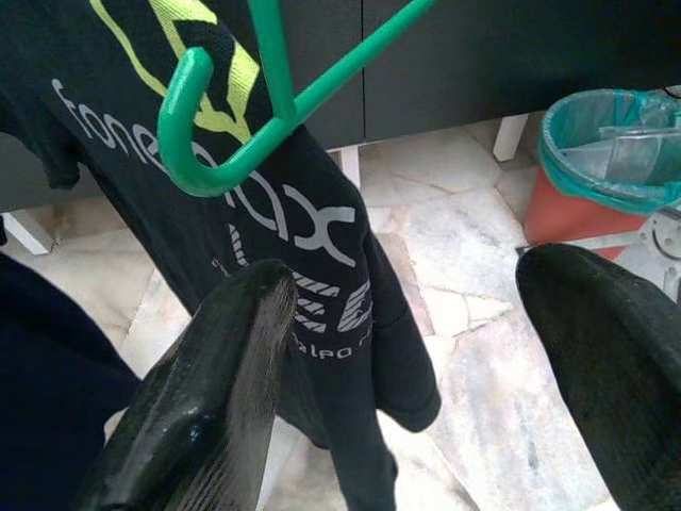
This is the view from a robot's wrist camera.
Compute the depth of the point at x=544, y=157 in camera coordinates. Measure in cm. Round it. 70 centimetres
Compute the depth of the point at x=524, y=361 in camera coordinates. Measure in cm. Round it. 73 centimetres
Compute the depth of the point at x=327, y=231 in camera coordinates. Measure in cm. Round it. 13 centimetres
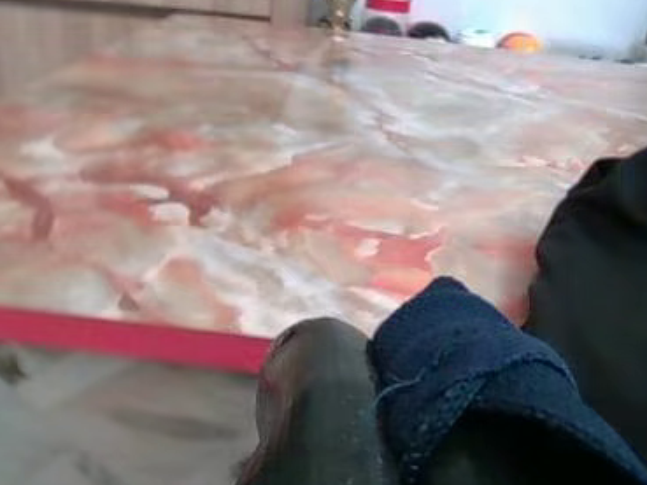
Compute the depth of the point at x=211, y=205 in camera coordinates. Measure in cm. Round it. 40 centimetres
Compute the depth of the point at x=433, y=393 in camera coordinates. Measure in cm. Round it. 7 centimetres
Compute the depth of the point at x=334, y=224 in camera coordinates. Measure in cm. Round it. 39 centimetres
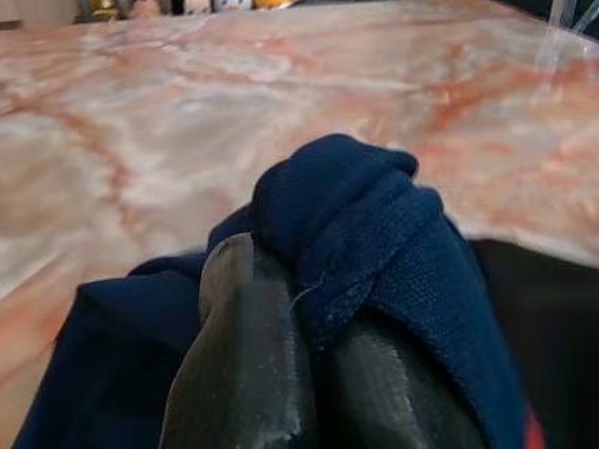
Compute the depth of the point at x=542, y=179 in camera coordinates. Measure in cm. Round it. 38 centimetres
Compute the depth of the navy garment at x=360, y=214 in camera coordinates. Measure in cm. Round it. 8 centimetres
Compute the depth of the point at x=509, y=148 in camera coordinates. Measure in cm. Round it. 42 centimetres
